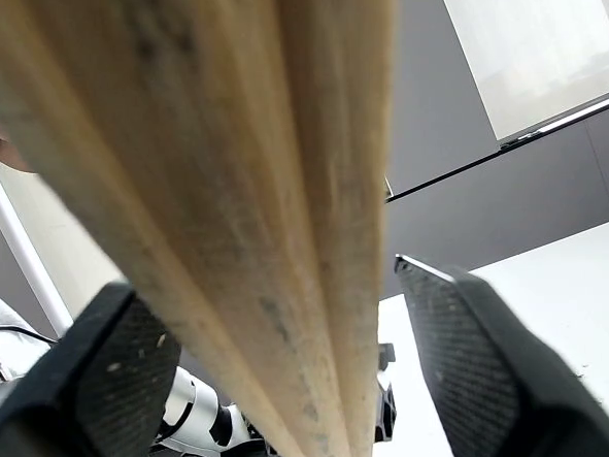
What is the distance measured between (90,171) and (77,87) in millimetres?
13

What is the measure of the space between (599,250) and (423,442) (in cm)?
57.2

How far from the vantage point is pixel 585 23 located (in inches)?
51.71

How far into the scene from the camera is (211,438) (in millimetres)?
377

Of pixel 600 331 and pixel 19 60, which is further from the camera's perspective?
pixel 600 331

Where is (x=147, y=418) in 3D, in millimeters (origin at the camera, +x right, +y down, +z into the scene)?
(-36, 43, 69)

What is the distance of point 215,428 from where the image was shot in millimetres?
380

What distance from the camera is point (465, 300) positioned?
0.067 metres

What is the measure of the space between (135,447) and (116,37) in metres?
0.076

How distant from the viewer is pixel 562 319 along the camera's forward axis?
1.641ft

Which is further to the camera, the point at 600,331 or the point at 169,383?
the point at 600,331

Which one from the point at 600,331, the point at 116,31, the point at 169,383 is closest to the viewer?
the point at 116,31

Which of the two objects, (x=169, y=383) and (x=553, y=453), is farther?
(x=169, y=383)

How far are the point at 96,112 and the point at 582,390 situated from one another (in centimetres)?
8.7

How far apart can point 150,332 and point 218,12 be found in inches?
2.51

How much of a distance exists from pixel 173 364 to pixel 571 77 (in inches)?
72.58

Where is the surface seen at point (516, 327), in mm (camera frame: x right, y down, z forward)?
(41, 19, 59)

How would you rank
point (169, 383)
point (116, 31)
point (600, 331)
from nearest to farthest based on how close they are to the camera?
point (116, 31)
point (169, 383)
point (600, 331)

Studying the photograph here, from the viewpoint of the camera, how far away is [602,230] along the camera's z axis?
2.348 ft

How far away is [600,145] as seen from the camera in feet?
4.023

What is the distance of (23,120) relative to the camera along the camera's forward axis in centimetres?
4.7

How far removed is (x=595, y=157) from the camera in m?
1.233

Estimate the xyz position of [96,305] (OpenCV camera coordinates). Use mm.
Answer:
(-44, 16, 66)
